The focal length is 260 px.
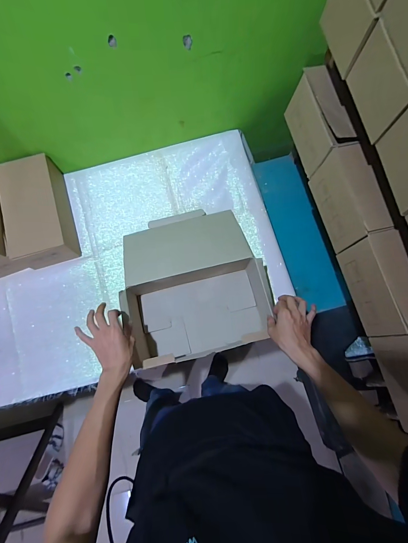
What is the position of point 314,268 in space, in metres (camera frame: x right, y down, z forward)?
(0.356, -0.005, 0.880)

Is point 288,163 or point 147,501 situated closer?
point 147,501

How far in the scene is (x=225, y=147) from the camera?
83.0 cm

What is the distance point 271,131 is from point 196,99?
29.3cm

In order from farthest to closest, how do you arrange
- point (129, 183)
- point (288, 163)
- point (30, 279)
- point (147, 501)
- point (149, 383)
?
point (149, 383)
point (288, 163)
point (129, 183)
point (30, 279)
point (147, 501)

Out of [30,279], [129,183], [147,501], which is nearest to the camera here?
[147,501]

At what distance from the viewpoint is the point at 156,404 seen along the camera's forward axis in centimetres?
82.6

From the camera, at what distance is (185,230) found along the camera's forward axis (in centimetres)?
74.9

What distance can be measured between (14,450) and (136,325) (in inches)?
54.75

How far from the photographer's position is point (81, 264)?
0.743 m

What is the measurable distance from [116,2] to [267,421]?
76.9cm

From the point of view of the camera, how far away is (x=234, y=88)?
2.409 feet

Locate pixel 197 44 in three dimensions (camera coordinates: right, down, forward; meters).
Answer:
(-0.016, -0.475, 0.590)

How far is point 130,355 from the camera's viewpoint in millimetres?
512

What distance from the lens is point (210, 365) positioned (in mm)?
1396

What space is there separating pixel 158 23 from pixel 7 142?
46.1 centimetres

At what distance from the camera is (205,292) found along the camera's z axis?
734 mm

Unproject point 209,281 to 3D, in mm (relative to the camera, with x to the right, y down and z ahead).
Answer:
(11, 32, 738)

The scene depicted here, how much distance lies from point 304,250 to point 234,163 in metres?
0.358

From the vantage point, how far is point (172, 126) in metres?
0.781

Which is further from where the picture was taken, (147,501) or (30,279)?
(30,279)

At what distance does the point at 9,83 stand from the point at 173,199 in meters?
0.437

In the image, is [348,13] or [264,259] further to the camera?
[264,259]
